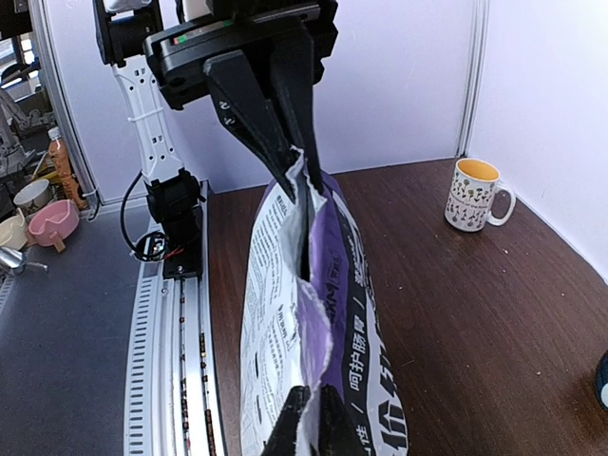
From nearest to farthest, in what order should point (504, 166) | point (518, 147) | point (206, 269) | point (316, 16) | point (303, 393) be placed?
point (303, 393) → point (316, 16) → point (206, 269) → point (518, 147) → point (504, 166)

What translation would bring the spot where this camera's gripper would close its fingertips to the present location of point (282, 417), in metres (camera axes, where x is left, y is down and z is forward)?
(0.008, -0.006, -0.021)

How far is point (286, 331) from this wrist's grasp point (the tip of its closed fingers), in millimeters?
24

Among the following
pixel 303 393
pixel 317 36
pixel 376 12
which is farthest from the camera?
pixel 376 12

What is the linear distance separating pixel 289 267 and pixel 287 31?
10.9 cm

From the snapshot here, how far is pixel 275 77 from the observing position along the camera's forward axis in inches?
5.48

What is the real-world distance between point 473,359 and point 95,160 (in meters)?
0.840

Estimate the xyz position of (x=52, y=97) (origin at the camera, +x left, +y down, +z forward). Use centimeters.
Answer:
(55.9, -28.0, 50.9)

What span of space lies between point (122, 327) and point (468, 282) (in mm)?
554

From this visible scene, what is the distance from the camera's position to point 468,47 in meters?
0.701

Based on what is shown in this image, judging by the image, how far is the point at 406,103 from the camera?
2.482 feet

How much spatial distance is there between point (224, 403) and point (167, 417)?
0.249ft

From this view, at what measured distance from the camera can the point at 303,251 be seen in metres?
0.130

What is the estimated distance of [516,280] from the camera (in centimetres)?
46.9

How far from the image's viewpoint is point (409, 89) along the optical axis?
738 mm

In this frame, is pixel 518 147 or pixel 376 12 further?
pixel 518 147

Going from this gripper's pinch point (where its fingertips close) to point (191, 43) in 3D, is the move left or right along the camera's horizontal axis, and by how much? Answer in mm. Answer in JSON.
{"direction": "left", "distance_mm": 57}

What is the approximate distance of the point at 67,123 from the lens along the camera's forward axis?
1.821ft

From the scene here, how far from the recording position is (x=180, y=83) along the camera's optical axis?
140mm

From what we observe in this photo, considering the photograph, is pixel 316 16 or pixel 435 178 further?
pixel 435 178

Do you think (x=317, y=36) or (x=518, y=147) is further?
(x=518, y=147)

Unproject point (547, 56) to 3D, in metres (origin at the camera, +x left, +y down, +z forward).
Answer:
(-0.525, -0.372, 0.504)

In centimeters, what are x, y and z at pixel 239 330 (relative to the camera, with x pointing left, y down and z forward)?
(9.7, 14.6, 42.9)

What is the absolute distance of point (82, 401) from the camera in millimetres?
318

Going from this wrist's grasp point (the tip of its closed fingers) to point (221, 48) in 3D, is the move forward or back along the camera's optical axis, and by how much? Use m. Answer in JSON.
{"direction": "forward", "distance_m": 0.038}

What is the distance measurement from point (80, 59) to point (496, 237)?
931mm

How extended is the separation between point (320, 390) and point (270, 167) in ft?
0.359
